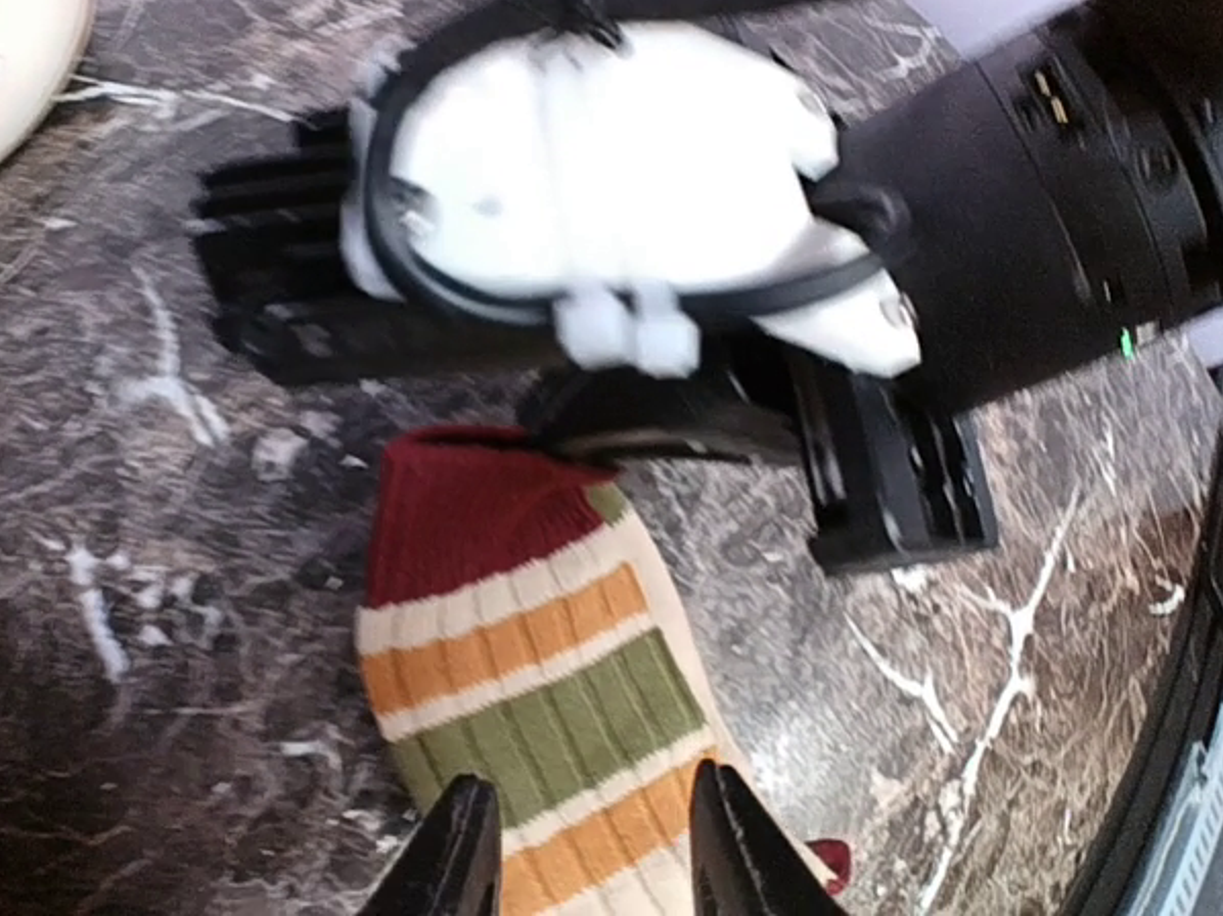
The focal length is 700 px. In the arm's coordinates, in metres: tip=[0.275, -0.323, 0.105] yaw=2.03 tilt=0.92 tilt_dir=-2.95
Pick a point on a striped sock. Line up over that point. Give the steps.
Striped sock: at (530, 661)
Going straight down, the gripper lands at: (475, 773)
Error right in the image: about 0.011 m
Error up in the image: about 0.031 m
Image right, in the arm's axes = (cos(yaw), sin(yaw)) = (cos(2.03), sin(2.03)) = (-0.443, 0.896)
Image up, in the arm's axes = (-sin(yaw), cos(yaw)) = (-0.896, -0.443)
Move = error right * image right + error up * image up = 0.011 * (-0.443, 0.896) + 0.031 * (-0.896, -0.443) = (-0.033, -0.004) m
Goal = tip + move = (0.275, -0.323) + (-0.033, -0.004) = (0.242, -0.327) m
Length of the move = sqrt((-0.033)^2 + (-0.004)^2) = 0.033 m
Lined up already (within 0.02 m)? 0.033 >= 0.02, so no
